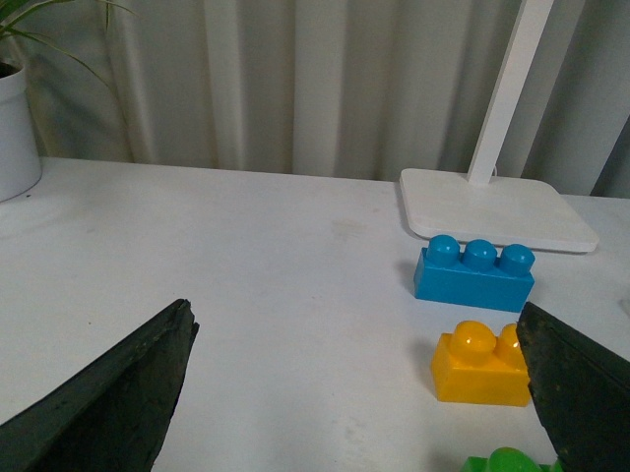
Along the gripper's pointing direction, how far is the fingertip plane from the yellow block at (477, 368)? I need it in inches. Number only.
3.9
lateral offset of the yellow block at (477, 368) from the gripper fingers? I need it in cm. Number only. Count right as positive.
9.6
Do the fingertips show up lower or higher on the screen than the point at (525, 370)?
higher
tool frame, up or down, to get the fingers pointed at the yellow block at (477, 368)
down
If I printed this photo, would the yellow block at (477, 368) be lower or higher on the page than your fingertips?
lower
